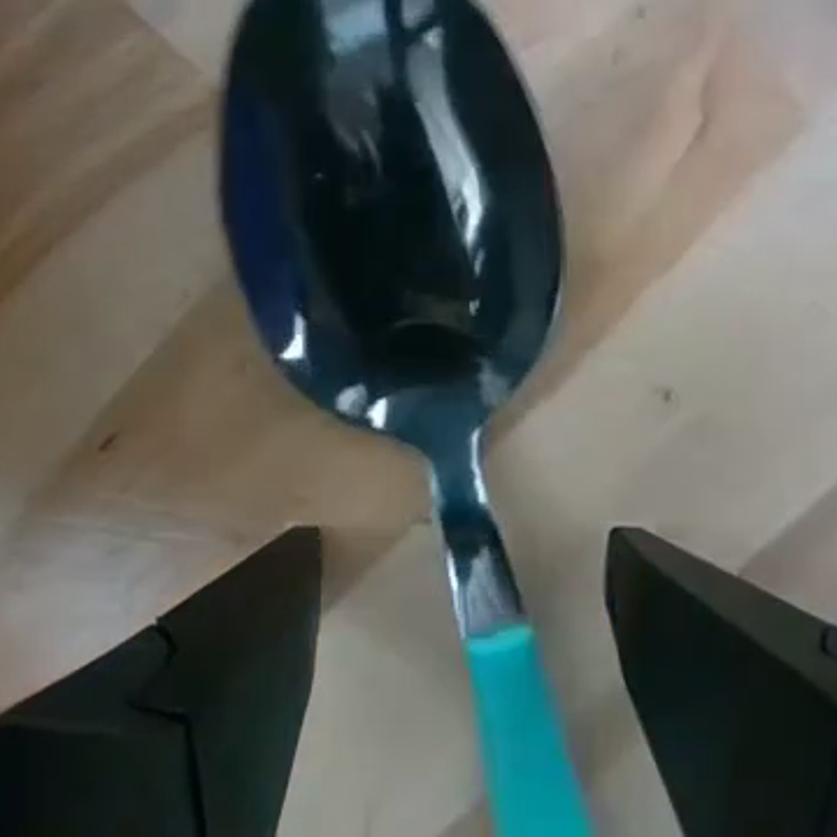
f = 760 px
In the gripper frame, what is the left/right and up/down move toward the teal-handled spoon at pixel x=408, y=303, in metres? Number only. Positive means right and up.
[-0.009, 0.038]
